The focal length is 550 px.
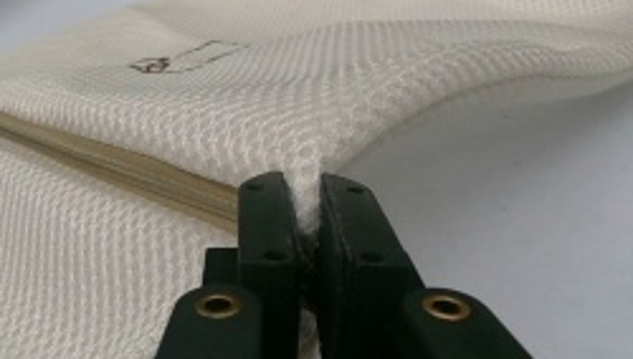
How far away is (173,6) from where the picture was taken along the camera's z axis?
368 millimetres

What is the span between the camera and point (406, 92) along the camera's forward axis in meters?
0.15

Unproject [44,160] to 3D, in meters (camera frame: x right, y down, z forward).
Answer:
(-0.104, -0.007, 0.200)

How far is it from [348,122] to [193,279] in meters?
0.06

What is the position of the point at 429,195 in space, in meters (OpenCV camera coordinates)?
(0.044, 0.007, 0.225)

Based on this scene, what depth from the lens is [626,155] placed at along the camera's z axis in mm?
231

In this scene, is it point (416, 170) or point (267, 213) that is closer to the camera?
point (267, 213)

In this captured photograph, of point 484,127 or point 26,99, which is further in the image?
point 484,127

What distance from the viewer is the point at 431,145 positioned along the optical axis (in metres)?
0.25

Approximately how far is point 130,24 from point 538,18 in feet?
0.78

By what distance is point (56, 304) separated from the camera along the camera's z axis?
0.534ft

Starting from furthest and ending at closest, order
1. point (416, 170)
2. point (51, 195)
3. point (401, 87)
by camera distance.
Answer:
1. point (416, 170)
2. point (51, 195)
3. point (401, 87)

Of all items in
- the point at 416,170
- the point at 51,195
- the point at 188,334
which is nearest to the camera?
the point at 188,334

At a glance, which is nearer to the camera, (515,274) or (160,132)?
(160,132)

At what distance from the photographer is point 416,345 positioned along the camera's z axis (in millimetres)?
67

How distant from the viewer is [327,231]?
0.306 feet

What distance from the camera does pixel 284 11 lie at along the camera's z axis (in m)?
0.34

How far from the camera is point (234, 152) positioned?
138mm

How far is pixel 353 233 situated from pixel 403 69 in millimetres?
83

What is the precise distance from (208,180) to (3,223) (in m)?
0.10

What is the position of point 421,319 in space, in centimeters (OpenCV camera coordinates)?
(1.3, 1.7, 7.0)

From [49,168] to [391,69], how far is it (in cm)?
12.9
